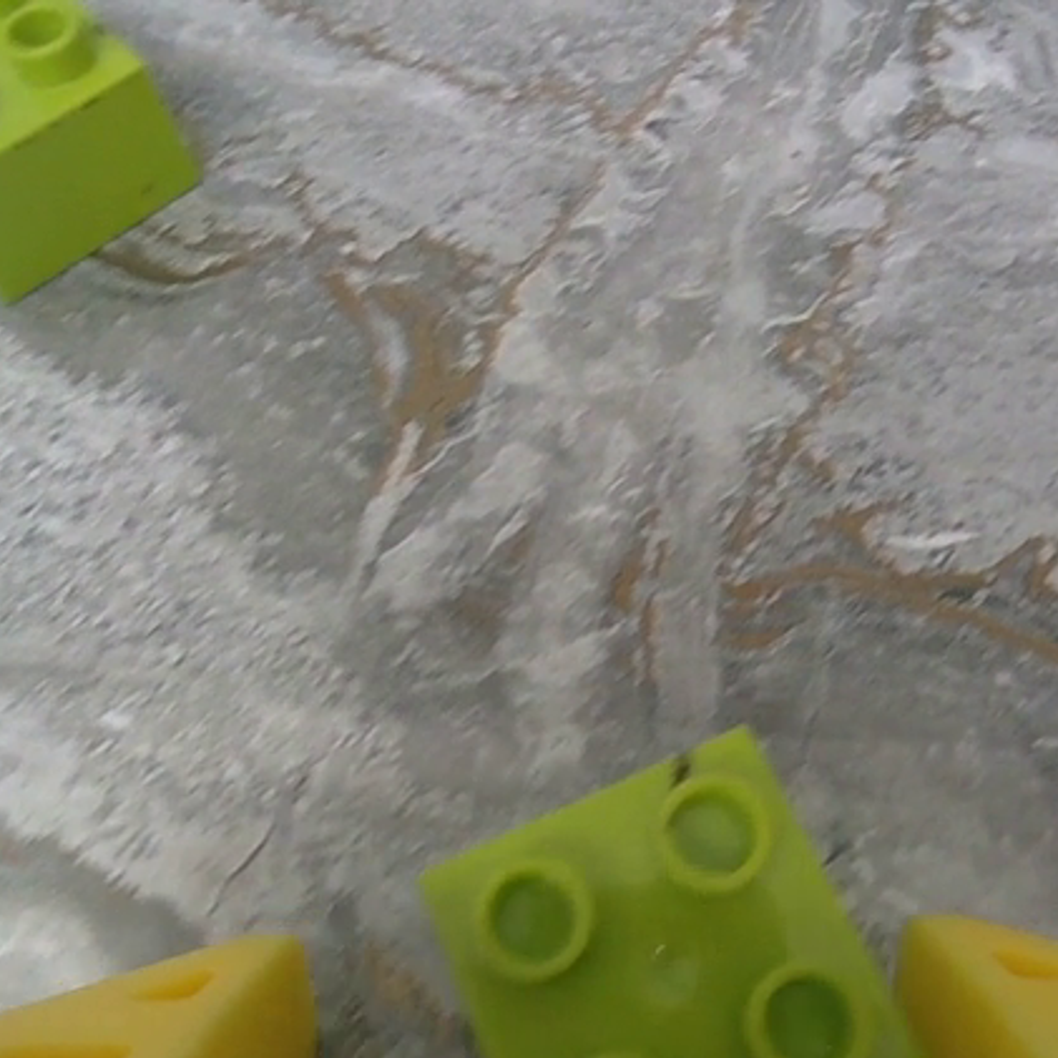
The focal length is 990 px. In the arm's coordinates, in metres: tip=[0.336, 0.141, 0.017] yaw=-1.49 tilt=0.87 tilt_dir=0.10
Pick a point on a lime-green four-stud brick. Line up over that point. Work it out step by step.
Lime-green four-stud brick: at (662, 993)
Where the gripper would land: (599, 975)
Offset right in the picture ≈ 0.005 m
Offset up in the picture ≈ -0.002 m
Picture right, in the arm's axes = (cos(yaw), sin(yaw)) = (cos(-1.49), sin(-1.49)) = (0.081, -0.997)
Picture up, in the arm's axes = (-sin(yaw), cos(yaw)) = (0.997, 0.081)
Move = offset right * picture right + offset up * picture up = 0.005 * (0.081, -0.997) + (-0.002) * (0.997, 0.081) = (-0.002, -0.005) m
Target = tip + move = (0.336, 0.141) + (-0.002, -0.005) = (0.334, 0.136) m
Length of the move = sqrt((-0.002)^2 + (-0.005)^2) = 0.005 m
Lined up before moving (within 0.02 m)? 0.005 < 0.02, so yes
